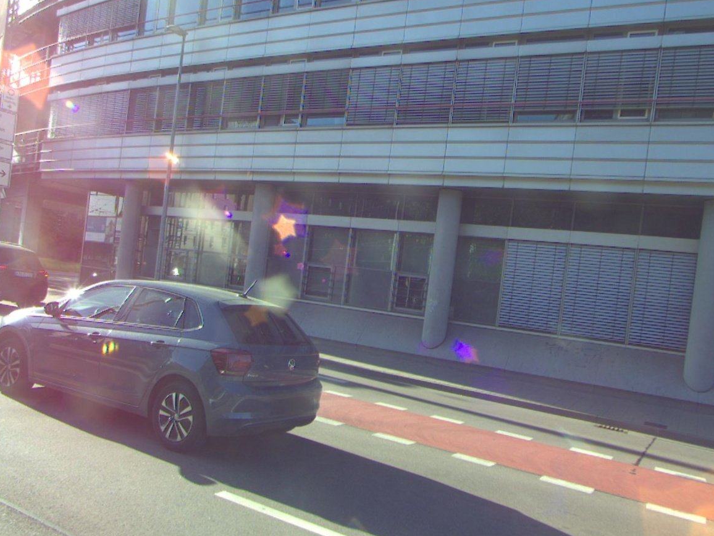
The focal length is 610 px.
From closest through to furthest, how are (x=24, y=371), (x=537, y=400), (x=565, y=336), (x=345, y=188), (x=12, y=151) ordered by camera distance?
(x=24, y=371) → (x=537, y=400) → (x=565, y=336) → (x=345, y=188) → (x=12, y=151)

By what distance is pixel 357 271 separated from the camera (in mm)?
17719

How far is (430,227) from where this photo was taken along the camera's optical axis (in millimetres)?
16403

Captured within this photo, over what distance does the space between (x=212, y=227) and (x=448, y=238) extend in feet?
29.6

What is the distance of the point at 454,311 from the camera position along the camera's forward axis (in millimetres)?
16125

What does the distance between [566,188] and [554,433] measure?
655 cm

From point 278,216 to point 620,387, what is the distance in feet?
35.0

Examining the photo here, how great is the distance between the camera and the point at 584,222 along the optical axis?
14.9m

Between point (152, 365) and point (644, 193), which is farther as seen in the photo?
point (644, 193)

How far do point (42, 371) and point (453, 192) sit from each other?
11266 millimetres

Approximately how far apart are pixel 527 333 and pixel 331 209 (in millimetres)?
6684

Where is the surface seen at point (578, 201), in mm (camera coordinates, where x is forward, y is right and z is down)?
(14986, 5359, -1548)

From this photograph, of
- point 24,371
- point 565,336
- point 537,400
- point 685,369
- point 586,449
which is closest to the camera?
point 24,371

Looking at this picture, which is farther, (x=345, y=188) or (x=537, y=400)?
(x=345, y=188)

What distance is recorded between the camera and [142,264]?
2223 centimetres

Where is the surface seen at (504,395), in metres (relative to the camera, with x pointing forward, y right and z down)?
(12.15, 2.96, 2.45)

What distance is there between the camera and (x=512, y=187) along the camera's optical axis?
47.7 feet

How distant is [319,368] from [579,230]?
1077cm

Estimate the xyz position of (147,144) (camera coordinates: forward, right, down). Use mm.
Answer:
(20422, -6968, -3948)

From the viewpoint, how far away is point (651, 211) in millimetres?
14306

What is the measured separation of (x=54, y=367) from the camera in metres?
6.17

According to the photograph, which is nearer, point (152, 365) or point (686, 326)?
point (152, 365)

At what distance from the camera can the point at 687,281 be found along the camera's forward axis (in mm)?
13665
